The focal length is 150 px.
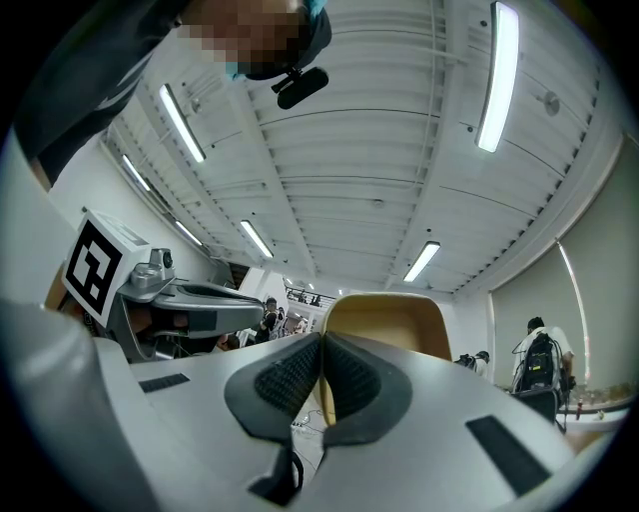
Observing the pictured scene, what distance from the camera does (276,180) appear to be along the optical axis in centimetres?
220.9

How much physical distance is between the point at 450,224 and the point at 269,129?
9.184 ft

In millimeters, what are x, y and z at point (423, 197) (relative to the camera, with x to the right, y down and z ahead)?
(1298, -748, 1628)

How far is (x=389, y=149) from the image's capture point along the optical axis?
135.3 centimetres

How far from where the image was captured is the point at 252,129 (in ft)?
5.064

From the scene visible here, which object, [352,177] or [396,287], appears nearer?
[352,177]

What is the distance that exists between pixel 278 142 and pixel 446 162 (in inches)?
78.92

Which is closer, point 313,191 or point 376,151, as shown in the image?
point 376,151

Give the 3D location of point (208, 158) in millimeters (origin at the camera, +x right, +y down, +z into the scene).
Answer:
(-2078, -1808, 2112)

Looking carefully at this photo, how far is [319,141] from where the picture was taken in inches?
60.35

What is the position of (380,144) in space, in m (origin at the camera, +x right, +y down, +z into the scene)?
(0.641, -1.203, 1.344)

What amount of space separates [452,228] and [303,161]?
7.769 feet

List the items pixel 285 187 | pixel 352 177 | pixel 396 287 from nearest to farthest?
pixel 352 177
pixel 285 187
pixel 396 287

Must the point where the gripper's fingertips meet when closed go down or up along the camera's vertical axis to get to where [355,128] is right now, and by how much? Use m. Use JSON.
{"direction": "up", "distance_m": 1.396}

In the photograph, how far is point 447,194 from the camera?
147.1 cm

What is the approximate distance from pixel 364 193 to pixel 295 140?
1153 millimetres

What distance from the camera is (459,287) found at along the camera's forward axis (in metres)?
2.922

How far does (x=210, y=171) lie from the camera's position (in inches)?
94.09

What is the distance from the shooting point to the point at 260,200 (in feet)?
9.097

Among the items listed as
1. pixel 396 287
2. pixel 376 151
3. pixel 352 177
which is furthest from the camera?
pixel 396 287

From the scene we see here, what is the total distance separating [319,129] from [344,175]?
64.9cm

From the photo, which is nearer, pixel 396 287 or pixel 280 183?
pixel 280 183

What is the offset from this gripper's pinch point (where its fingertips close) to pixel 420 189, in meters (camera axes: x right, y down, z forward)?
(1.251, -0.891, 1.492)

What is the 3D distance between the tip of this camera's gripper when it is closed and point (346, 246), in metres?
3.153

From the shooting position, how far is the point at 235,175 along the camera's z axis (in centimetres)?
235.9

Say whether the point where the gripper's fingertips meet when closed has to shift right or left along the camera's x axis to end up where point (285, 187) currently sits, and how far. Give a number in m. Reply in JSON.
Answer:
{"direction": "left", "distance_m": 0.584}

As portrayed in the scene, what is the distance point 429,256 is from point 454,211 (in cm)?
74.3
